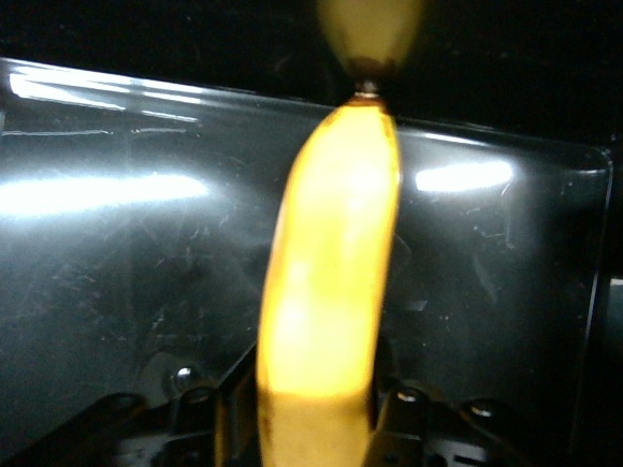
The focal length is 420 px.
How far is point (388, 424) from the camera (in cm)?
9.8
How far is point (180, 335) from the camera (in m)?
0.155
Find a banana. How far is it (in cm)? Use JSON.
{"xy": [323, 294], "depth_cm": 11.8}
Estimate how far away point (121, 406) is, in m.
0.108
